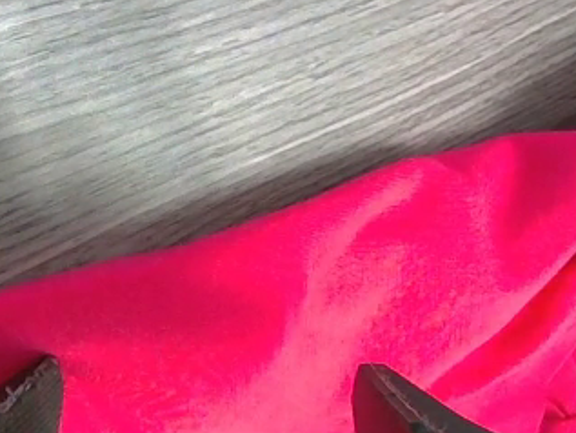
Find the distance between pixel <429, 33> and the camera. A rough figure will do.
approximately 181 millimeters

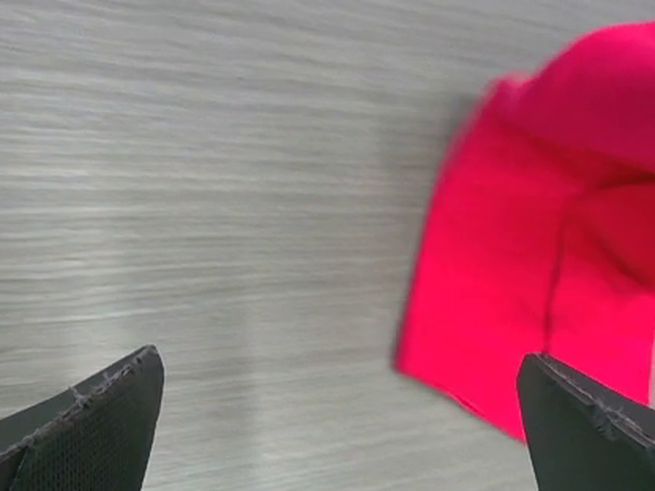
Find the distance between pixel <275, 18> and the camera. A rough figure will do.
approximately 371 millimeters

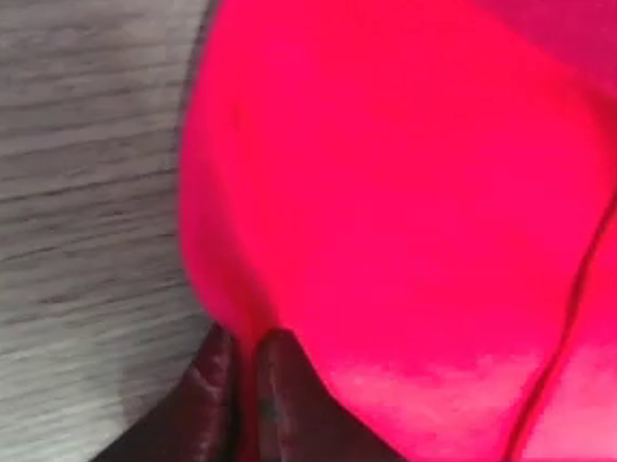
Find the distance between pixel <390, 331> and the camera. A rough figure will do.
approximately 161 millimeters

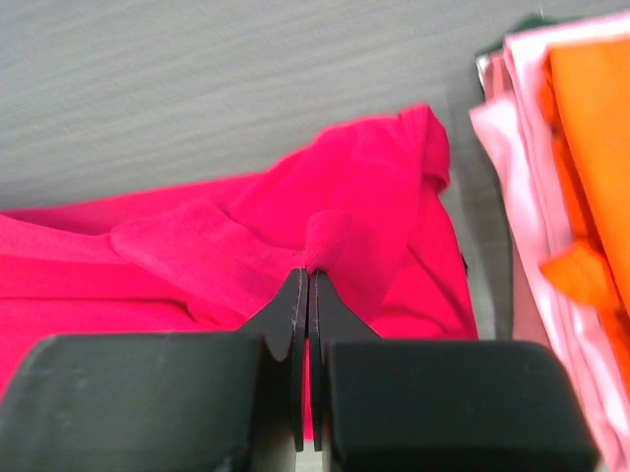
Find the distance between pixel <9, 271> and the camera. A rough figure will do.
approximately 348 millimeters

